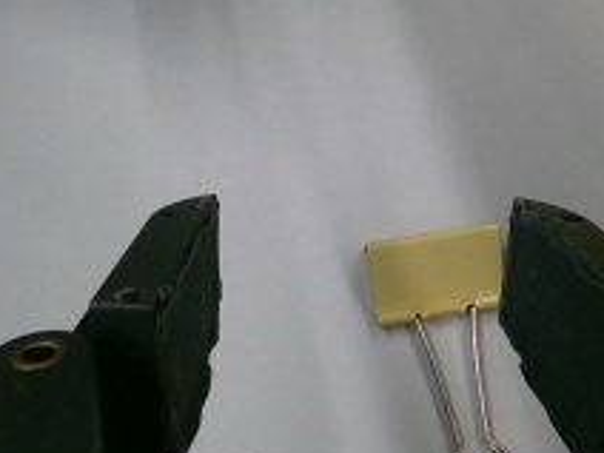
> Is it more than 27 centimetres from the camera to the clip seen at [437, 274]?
nope
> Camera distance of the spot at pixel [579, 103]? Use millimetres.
About 229 millimetres from the camera.
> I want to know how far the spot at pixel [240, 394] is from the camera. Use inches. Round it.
Depth: 8 inches.
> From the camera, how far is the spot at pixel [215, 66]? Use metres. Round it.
Somewhere near 0.25 metres.
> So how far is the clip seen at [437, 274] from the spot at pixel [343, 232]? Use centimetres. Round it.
Approximately 4 centimetres.
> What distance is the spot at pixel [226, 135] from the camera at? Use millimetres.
Somewhere near 235 millimetres.
